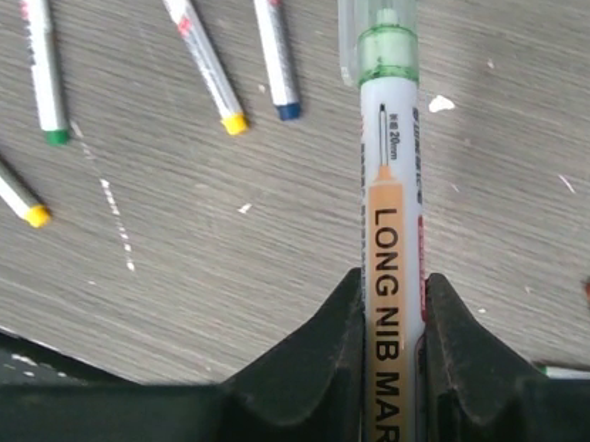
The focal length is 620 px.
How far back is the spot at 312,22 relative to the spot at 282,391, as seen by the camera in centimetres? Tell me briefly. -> By about 19.6 cm.
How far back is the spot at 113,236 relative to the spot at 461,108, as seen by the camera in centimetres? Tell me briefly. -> By about 7.5 cm.
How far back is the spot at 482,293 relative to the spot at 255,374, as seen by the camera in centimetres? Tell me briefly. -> By about 18.7 cm.
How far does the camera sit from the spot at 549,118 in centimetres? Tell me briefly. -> That's 24.8 cm.
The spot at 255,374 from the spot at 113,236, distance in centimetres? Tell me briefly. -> Best guess: 26.2 cm.
